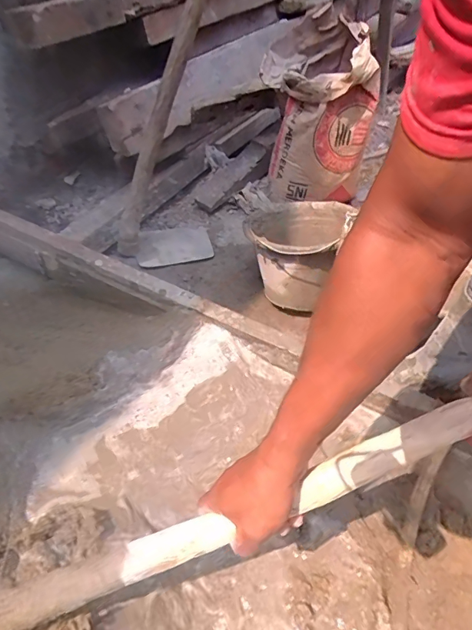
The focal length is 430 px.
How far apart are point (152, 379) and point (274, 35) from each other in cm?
164.8

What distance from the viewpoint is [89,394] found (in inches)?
32.29

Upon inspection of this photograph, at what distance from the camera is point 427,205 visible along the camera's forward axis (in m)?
0.301

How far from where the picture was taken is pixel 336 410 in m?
0.381

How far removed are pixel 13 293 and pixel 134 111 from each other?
618 mm

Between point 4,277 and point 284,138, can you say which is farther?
point 284,138

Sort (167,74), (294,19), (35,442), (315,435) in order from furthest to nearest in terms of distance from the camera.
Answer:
(294,19) → (167,74) → (35,442) → (315,435)

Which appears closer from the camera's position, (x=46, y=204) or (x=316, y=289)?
(x=316, y=289)

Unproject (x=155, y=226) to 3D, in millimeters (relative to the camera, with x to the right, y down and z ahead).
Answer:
(-252, -278, 1334)

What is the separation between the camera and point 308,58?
4.373 ft

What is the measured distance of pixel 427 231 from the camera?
12.51 inches

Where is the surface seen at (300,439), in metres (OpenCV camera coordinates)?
(0.059, 0.113, 0.393)

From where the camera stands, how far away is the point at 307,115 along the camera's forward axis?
1233 millimetres

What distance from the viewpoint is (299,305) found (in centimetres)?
104.5

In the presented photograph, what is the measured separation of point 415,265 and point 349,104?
3.376 ft

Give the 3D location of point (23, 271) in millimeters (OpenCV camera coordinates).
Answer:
(-585, -119, 1169)

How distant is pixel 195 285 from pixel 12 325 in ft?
1.542

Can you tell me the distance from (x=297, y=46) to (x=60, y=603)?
145.9 cm

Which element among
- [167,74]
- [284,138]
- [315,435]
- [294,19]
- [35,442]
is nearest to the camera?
[315,435]

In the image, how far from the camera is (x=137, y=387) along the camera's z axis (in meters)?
0.866

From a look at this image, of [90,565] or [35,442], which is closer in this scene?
[90,565]

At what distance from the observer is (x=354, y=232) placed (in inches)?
13.96

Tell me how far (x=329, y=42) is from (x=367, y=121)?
1.006ft
